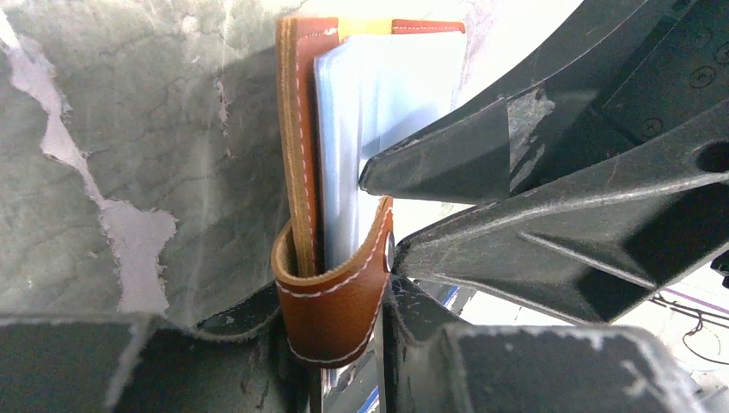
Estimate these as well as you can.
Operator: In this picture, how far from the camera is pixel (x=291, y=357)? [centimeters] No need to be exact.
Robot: Approximately 8 centimeters.
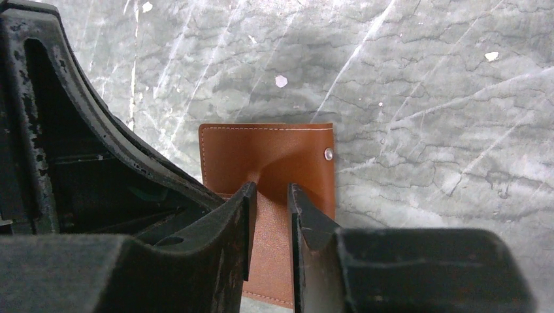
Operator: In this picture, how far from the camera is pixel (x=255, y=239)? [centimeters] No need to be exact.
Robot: Approximately 16 centimeters.
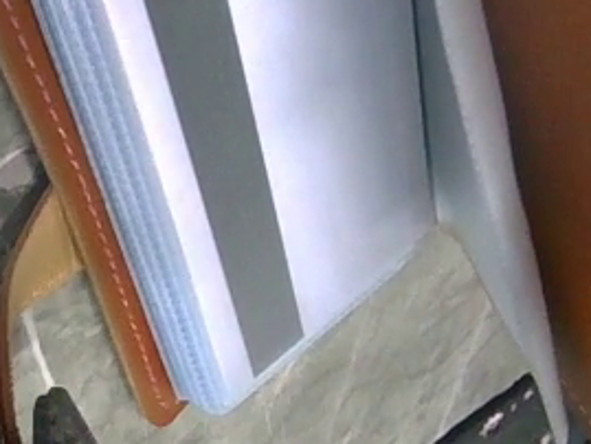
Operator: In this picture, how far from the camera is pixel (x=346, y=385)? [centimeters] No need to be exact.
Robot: Approximately 23 centimeters.
